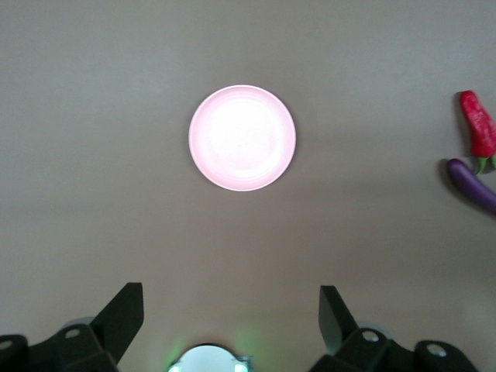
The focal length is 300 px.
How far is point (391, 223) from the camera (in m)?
0.65
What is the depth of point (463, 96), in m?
0.56
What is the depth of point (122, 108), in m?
0.57
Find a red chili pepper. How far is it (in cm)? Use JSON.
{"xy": [483, 127], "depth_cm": 56.1}
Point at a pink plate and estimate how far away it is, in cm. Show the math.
Location: (242, 128)
Opposite edges: (242, 85), (242, 191)
Size in pixels = 191 − 85 = 106 px
Real size ≈ 19.8 cm
Depth = focal length × real size / size in pixels = 300 × 19.8 / 106 = 56.0 cm
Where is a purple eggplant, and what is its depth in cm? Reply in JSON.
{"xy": [467, 182], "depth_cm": 58.0}
